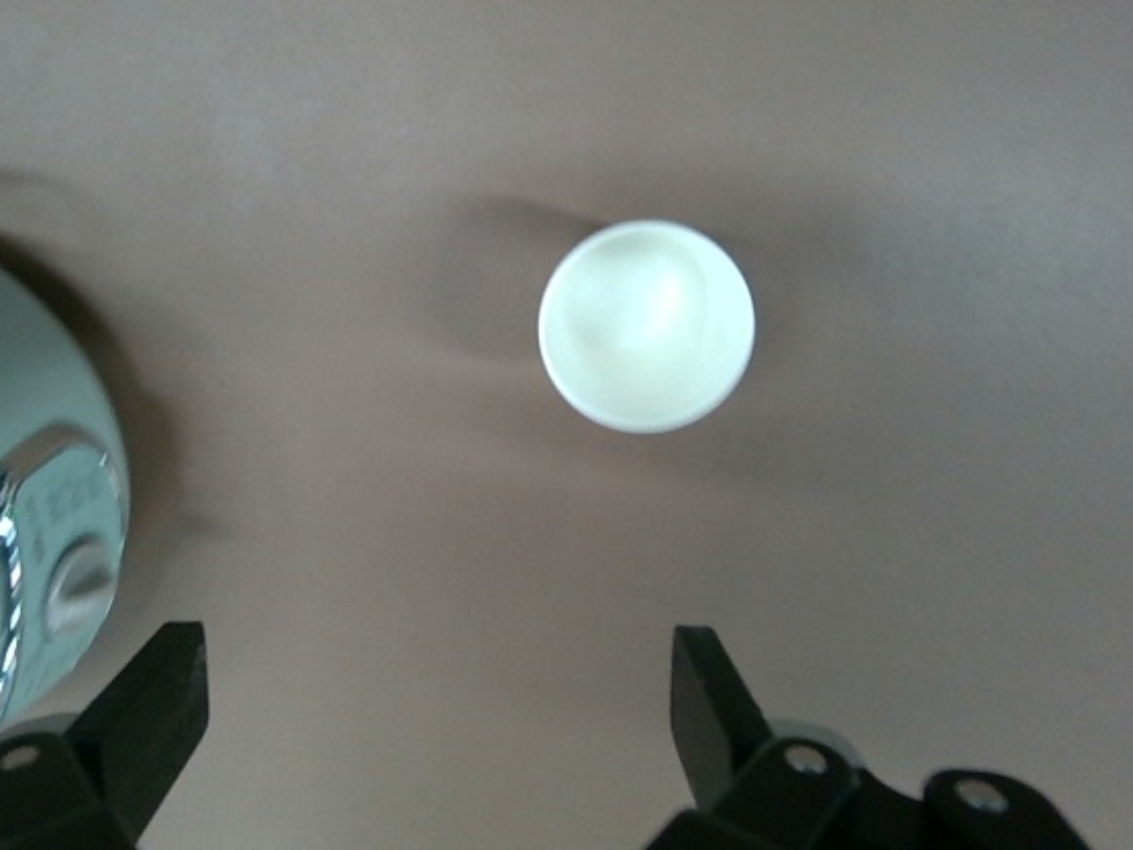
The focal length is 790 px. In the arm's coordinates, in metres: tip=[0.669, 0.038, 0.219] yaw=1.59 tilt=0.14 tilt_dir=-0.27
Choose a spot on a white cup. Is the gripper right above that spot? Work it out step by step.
White cup: at (678, 358)
Going straight down, the gripper lands at: (484, 397)
Gap right in the picture ≈ 0.078 m
Gap up in the picture ≈ 0.034 m
Picture right, in the arm's axes = (cos(yaw), sin(yaw)) = (cos(1.59), sin(1.59)) = (-0.019, 1.000)
Picture up, in the arm's axes = (-sin(yaw), cos(yaw)) = (-1.000, -0.019)
Move = gap right × picture right + gap up × picture up = 0.078 × (-0.019, 1.000) + 0.034 × (-1.000, -0.019) = (-0.035, 0.077) m
Target = tip + move = (0.669, 0.038) + (-0.035, 0.077) = (0.634, 0.115) m
Distance to move = √((-0.035)² + 0.077²) = 0.085 m
Lined up (within 0.02 m)? 0.085 ≥ 0.02, so no
